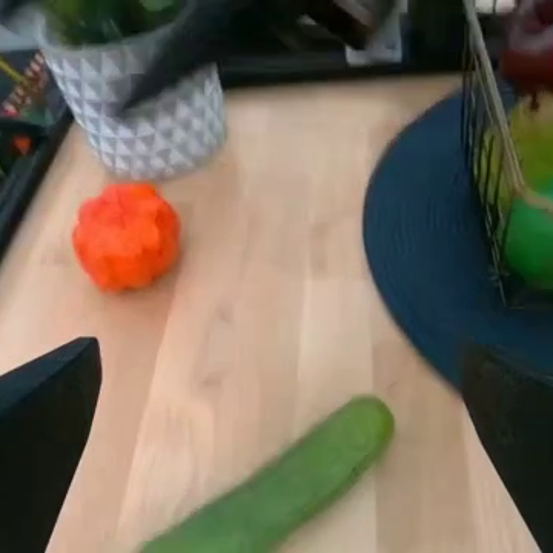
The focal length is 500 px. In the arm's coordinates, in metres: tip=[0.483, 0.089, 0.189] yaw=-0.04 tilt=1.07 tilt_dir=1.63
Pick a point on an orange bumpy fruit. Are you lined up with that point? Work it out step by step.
Orange bumpy fruit: pixel (125, 235)
Spot straight below the gripper: below the image
Offset right in the image ~ -0.108 m
Offset up in the image ~ 0.187 m
Image right, in the arm's axes = (cos(yaw), sin(yaw)) = (cos(-0.04), sin(-0.04)) = (0.999, -0.040)
Image up, in the arm's axes = (-sin(yaw), cos(yaw)) = (0.040, 0.999)
Move = offset right * image right + offset up * image up = -0.108 * (0.999, -0.040) + 0.187 * (0.040, 0.999) = (-0.100, 0.191) m
New position = tip + move = (0.483, 0.089) + (-0.100, 0.191) = (0.383, 0.280) m
Distance to move = sqrt((-0.100)**2 + 0.191**2) = 0.216 m
Lined up (within 0.02 m)? 0.216 >= 0.02, so no
